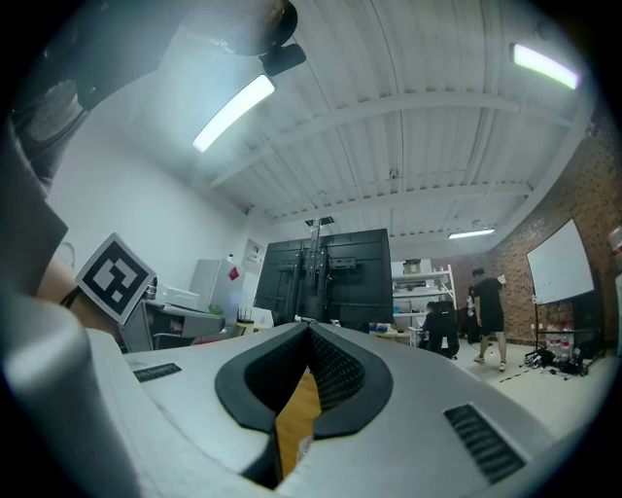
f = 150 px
**what depth is pixel column 239, row 214 at
Options: 9.75 m | 2.96 m | 5.37 m**
2.96 m

**What distance separates pixel column 431, row 171 from pixel column 351, row 176?
Options: 1.35 m | 0.85 m | 2.17 m | 3.47 m**
1.35 m

**Tell me which of pixel column 423, row 237 and pixel column 351, row 176 sits nearer to the lens.
Options: pixel column 423, row 237 | pixel column 351, row 176**
pixel column 351, row 176

**For pixel column 431, row 171 and pixel column 360, row 275, whose distance to the camera is larger?
Options: pixel column 360, row 275 | pixel column 431, row 171**
pixel column 431, row 171

**Does the camera see pixel column 283, row 282 from a shorter distance than pixel column 321, row 214?
Options: No | Yes**
Yes

